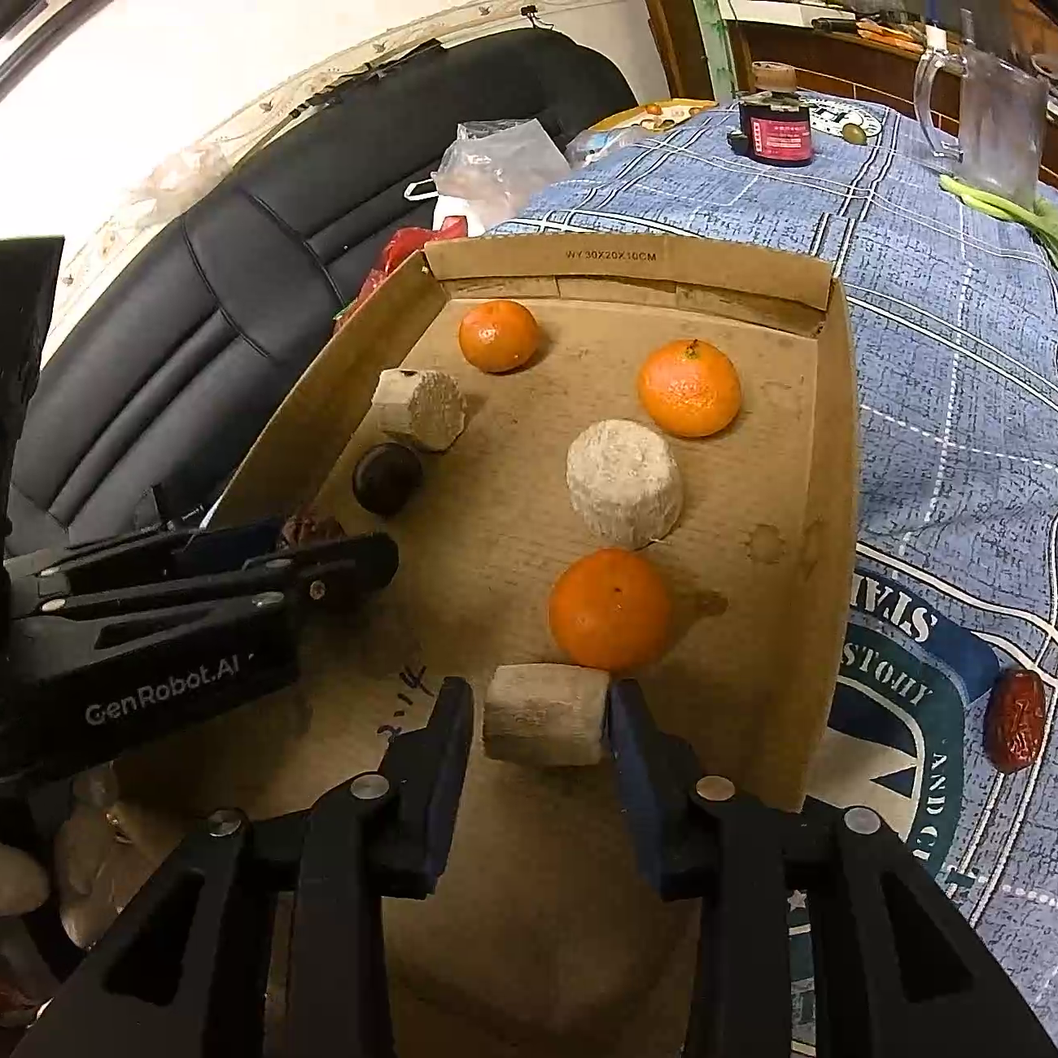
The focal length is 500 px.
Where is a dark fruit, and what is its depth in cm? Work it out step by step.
Location: (387, 475)
Opposite edges: (362, 506), (408, 448)
Size in the image = √((408 − 362)² + (506 − 448)²) = 74 px
Real size ≈ 2.7 cm
Depth = focal length × real size ÷ size in the image = 500 × 2.7 ÷ 74 = 18.2 cm
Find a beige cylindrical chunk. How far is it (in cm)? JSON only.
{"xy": [541, 710], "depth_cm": 11.6}
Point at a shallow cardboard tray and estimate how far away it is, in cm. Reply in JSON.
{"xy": [541, 934], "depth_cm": 11.3}
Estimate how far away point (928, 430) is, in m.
0.148
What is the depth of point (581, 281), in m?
0.212
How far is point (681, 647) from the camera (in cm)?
14.2
